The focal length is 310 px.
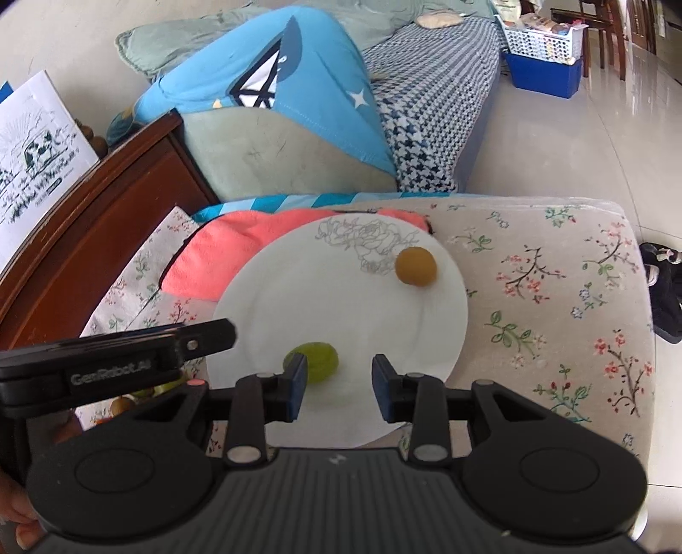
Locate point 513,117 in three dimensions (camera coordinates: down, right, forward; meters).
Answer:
(-0.701, 0.735, 1.027)

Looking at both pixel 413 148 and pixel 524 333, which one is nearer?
pixel 524 333

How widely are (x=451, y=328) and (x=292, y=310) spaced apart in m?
0.128

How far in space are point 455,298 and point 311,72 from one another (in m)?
0.260

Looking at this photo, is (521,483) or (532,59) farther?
(532,59)

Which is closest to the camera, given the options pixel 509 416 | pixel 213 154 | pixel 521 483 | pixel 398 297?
pixel 521 483

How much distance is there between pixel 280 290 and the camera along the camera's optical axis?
0.276 metres

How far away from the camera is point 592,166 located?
700mm

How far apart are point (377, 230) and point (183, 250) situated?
8.96 inches

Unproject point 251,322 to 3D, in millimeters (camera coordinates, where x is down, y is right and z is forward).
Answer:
(30, -72, 263)

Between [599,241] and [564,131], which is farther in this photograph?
[564,131]

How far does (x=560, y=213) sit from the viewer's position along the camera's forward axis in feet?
0.775

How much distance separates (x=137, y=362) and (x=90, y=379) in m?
0.023

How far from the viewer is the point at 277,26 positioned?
241mm

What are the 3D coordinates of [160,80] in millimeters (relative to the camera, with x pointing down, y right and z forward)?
(-337, -287, 378)

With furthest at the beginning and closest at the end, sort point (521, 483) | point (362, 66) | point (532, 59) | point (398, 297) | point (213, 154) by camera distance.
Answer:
point (532, 59) > point (213, 154) > point (362, 66) > point (398, 297) > point (521, 483)

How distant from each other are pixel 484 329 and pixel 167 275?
328mm

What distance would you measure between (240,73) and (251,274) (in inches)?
9.45

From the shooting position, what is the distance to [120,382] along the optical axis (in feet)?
0.326

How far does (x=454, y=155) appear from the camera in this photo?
617mm

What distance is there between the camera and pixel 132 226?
0.396m

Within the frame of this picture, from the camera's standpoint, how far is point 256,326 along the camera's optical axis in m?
0.260

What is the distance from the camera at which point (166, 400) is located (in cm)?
7.6
